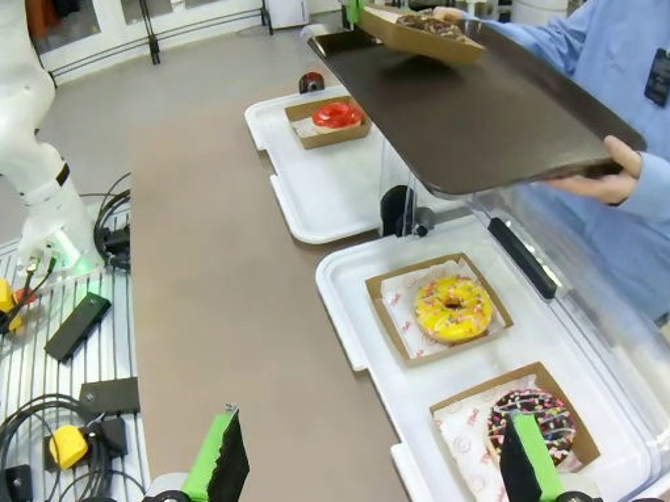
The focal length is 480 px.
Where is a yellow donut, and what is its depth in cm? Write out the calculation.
Pixel: (452, 308)
Opposite edges: (415, 310), (491, 310)
Span in the image = 491 - 415 = 76 px
Actual span ~ 9.2 cm
Distance from the camera = focal length * actual span / span in the image = 480 * 9.2 / 76 = 58.1 cm
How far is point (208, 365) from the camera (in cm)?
55.9
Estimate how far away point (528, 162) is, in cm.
43.1
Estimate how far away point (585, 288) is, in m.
0.582
